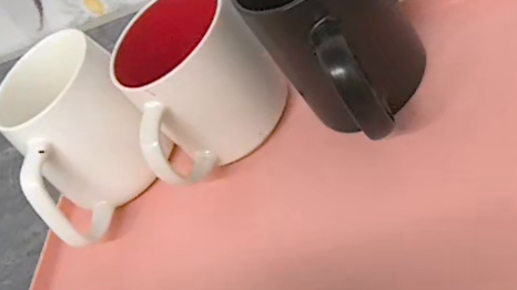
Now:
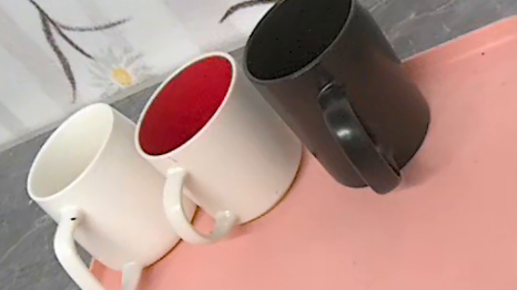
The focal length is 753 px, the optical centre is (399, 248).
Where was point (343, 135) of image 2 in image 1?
[337, 74]
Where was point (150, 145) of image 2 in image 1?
[126, 76]
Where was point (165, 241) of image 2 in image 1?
[140, 180]
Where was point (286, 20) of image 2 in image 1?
out of view
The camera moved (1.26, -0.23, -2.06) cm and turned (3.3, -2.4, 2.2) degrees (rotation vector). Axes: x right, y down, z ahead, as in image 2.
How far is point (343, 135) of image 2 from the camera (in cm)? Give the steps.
Same point in image 1: (337, 74)
Lens distortion: small, but non-square pixels can throw off triangulation
Estimated depth ≈ 40.8 cm
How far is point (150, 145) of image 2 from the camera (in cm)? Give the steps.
Same point in image 1: (126, 76)
Lens distortion: small, but non-square pixels can throw off triangulation
Estimated depth ≈ 50.2 cm
